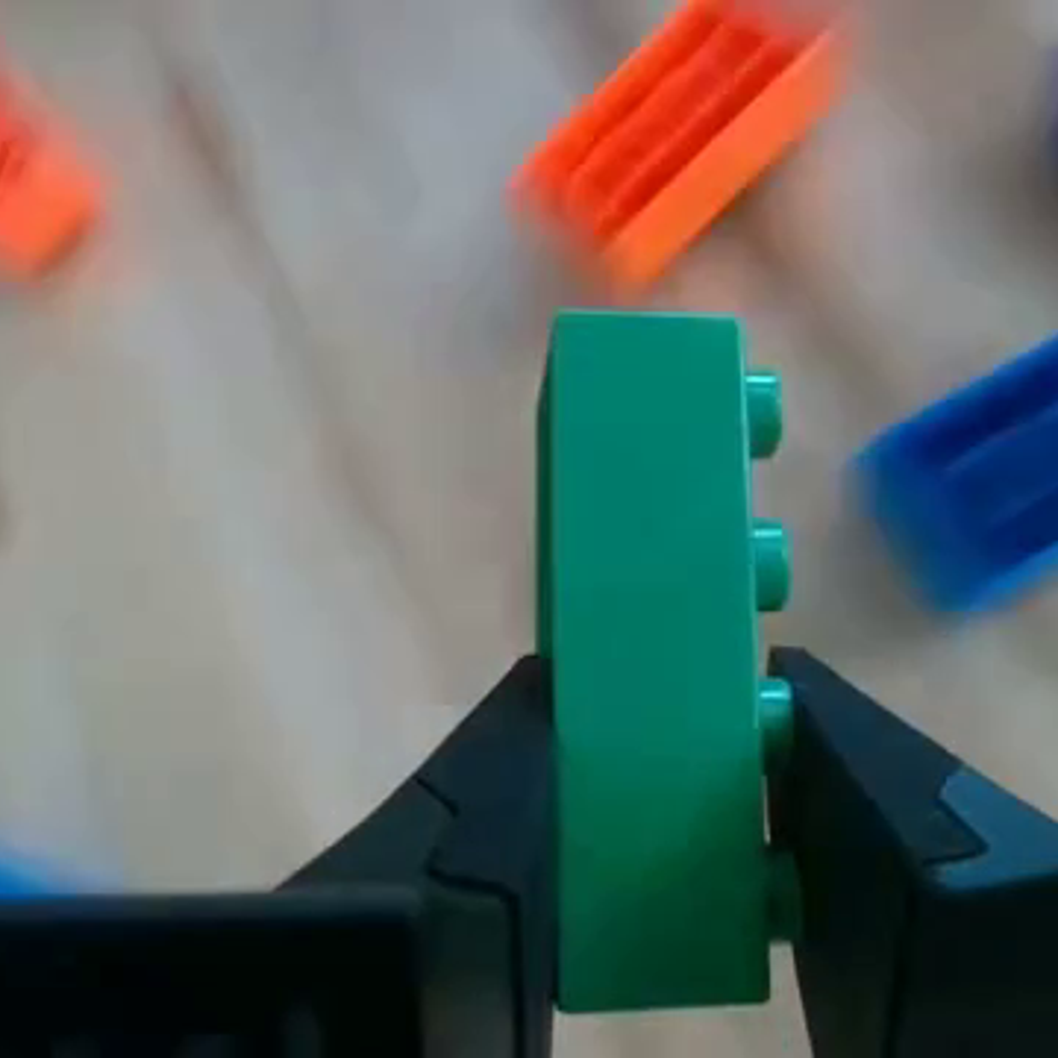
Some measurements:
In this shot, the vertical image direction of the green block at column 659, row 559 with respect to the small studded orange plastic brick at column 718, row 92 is down.
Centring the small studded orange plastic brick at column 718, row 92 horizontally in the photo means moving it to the left.
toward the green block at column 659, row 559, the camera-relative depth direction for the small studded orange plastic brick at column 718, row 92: closer
